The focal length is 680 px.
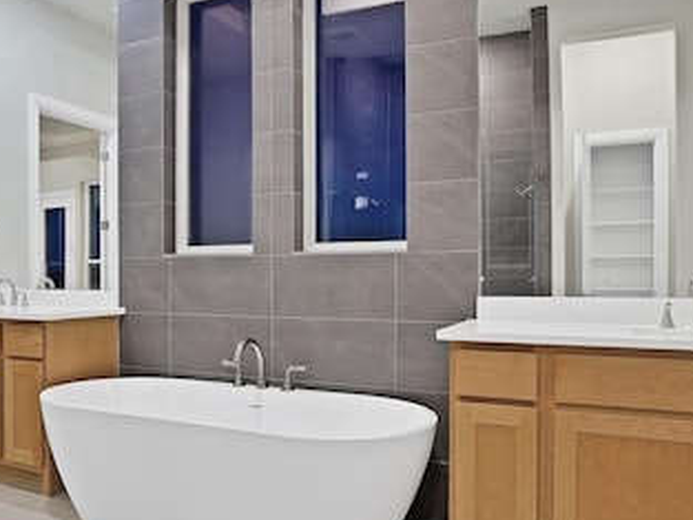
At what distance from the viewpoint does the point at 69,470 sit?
245 cm

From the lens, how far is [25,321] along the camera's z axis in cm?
299

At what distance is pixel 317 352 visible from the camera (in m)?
3.03

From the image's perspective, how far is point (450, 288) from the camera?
9.30ft

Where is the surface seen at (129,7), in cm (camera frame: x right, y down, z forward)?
(-115, -133, 348)

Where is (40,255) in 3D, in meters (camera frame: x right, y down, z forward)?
(-1.76, -0.03, 3.68)

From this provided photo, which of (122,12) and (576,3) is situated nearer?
(576,3)

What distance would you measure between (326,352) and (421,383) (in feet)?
1.45

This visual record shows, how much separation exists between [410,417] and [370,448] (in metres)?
0.47

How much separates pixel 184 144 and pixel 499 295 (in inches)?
69.3

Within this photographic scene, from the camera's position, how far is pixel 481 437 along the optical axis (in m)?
2.19

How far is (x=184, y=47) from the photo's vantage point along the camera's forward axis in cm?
351

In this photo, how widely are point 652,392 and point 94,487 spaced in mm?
1892

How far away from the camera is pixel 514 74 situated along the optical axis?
2.75 meters

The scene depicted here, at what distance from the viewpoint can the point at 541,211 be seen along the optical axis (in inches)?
106

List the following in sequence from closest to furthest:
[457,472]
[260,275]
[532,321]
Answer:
[457,472] < [532,321] < [260,275]

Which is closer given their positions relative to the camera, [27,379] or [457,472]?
[457,472]

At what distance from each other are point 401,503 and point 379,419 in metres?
0.44

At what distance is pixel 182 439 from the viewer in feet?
7.31

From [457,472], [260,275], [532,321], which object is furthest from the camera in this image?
[260,275]

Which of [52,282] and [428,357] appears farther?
[52,282]

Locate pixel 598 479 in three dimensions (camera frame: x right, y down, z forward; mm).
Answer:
(716, 639, 2072)

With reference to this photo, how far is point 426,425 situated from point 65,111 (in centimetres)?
271
